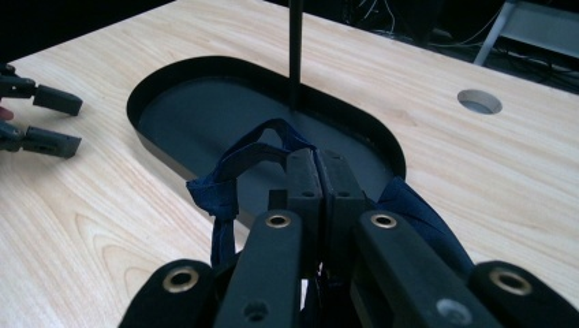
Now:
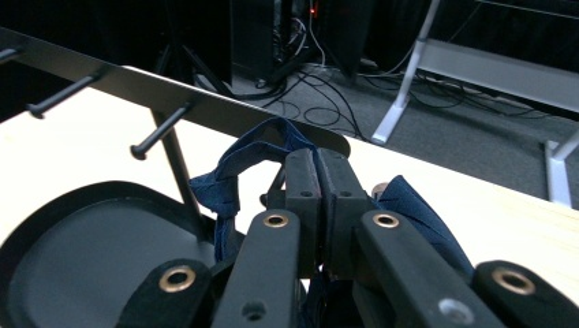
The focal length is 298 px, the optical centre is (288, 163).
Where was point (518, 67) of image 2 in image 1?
out of view
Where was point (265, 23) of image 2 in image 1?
out of view
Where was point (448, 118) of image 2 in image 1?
hidden
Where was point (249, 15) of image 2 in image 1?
out of view
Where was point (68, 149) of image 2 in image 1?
[174, 42]
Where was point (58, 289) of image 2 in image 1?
[174, 130]
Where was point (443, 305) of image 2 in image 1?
on the gripper
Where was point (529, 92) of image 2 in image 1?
out of view
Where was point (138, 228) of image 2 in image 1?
[237, 99]
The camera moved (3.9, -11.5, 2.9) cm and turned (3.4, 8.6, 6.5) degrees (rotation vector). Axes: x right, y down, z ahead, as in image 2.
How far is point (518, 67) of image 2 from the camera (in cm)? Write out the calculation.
In image 1: out of view, so can't triangulate
Estimated depth: about 123.9 cm
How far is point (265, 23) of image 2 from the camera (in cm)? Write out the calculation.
In image 1: out of view, so can't triangulate
Estimated depth: about 138.8 cm
